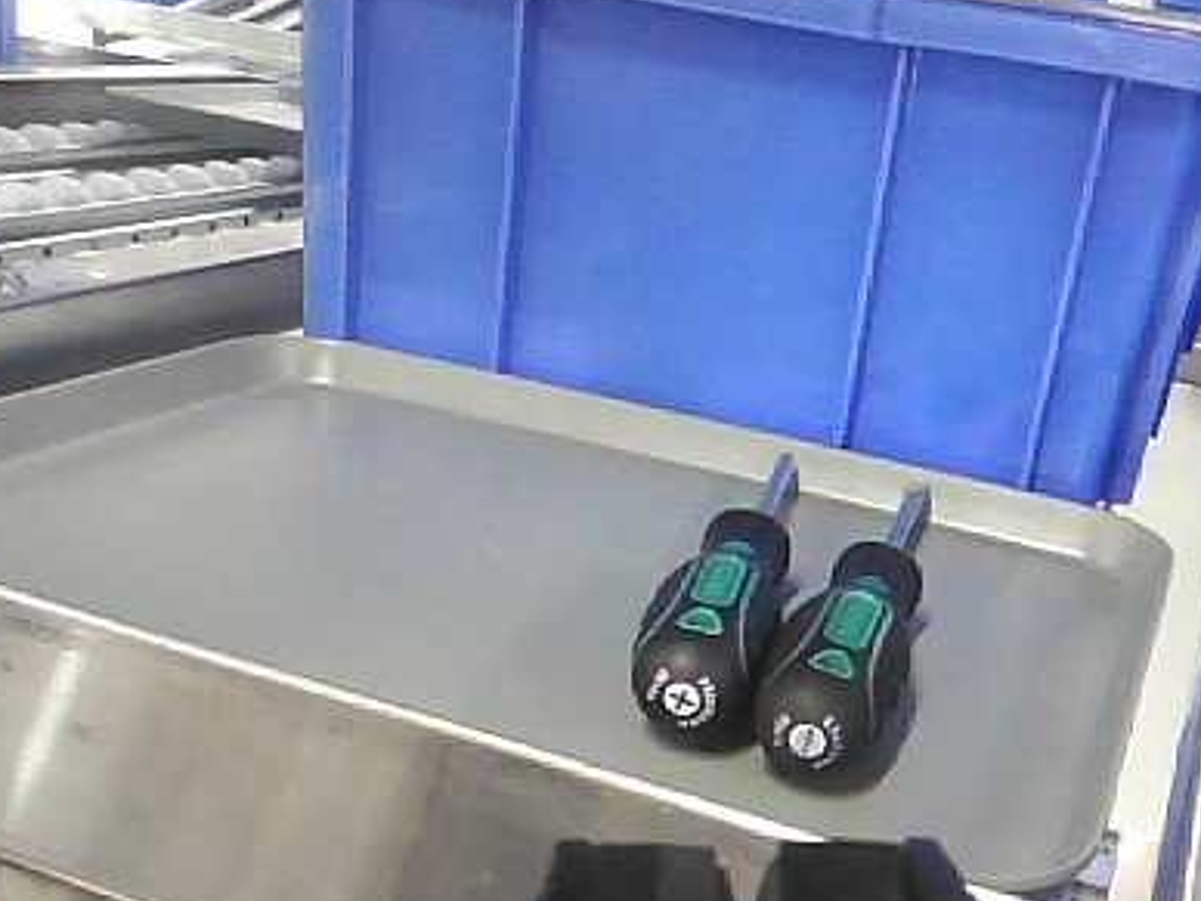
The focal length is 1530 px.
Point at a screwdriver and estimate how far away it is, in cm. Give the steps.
Position in the image: (710, 614)
Edge pixels: (667, 582), (777, 611)
Size in the image = √((777 − 667)² + (611 − 582)²) = 114 px
True size ≈ 2.8 cm
Distance from the camera = focal length × true size ÷ size in the image = 1530 × 2.8 ÷ 114 = 37.6 cm
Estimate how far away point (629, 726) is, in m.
0.358
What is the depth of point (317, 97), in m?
0.565
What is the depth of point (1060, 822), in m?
0.337
